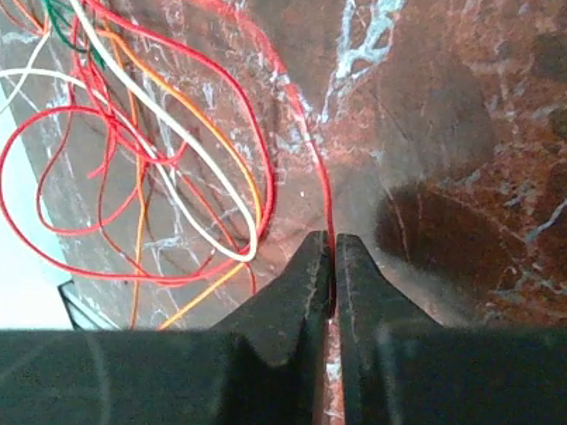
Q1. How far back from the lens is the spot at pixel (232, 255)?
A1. approximately 22.4 centimetres

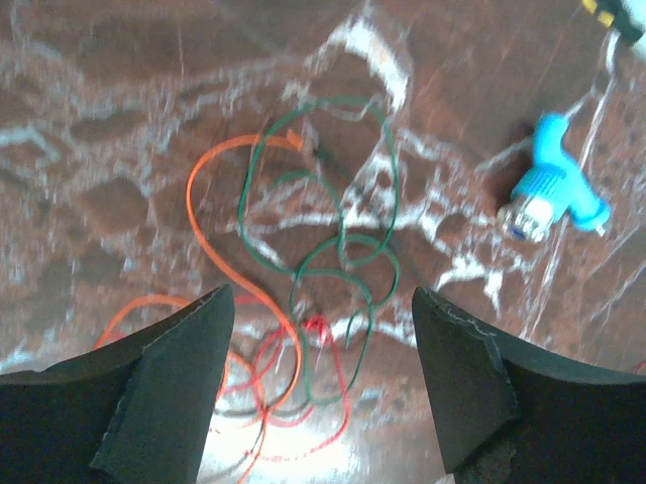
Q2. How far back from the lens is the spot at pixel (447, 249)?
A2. approximately 29.5 centimetres

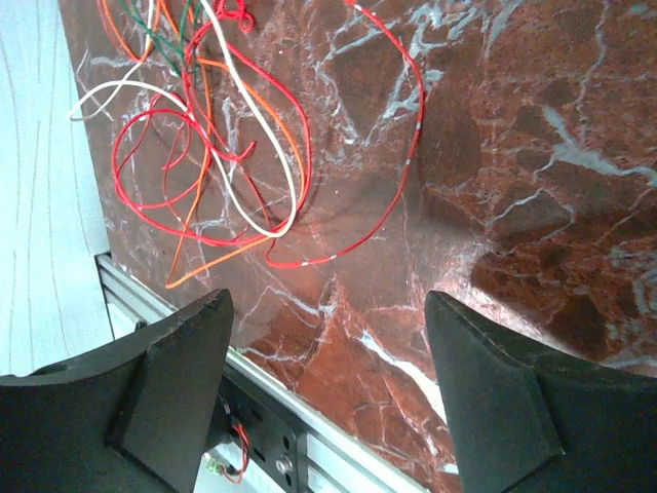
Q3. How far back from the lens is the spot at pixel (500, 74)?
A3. approximately 13.1 centimetres

